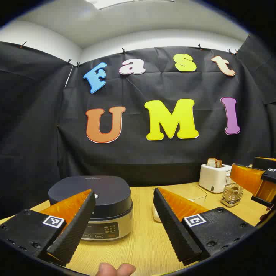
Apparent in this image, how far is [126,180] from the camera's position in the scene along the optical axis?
767 millimetres

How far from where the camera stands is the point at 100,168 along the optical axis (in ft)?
2.581

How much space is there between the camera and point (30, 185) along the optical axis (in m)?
0.555

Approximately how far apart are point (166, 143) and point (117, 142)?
316 millimetres

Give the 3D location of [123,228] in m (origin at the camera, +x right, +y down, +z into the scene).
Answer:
(-0.024, 0.220, 0.191)

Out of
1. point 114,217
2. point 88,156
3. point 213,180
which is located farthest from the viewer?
point 88,156

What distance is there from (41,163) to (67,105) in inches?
23.54

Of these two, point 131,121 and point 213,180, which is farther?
point 131,121

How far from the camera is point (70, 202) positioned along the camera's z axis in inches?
3.79

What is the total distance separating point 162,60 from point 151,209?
113.6 centimetres

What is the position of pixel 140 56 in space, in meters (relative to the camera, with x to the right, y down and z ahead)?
(0.042, -0.837, 0.864)

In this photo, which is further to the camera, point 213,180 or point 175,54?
point 175,54

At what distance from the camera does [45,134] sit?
0.750 metres

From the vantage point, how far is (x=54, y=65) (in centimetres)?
76.2

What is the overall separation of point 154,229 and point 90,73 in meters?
1.318

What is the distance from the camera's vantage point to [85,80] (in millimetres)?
936

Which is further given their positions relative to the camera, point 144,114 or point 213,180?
point 144,114

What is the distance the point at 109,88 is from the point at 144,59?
0.438 m

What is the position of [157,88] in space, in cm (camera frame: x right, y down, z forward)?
(14.0, -39.6, 78.7)

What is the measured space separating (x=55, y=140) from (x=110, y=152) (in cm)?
49.7

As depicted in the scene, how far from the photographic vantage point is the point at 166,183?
740 millimetres

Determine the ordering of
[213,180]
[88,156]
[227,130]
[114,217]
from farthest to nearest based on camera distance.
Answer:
[88,156] > [227,130] > [213,180] > [114,217]

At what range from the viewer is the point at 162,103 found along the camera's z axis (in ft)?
2.511
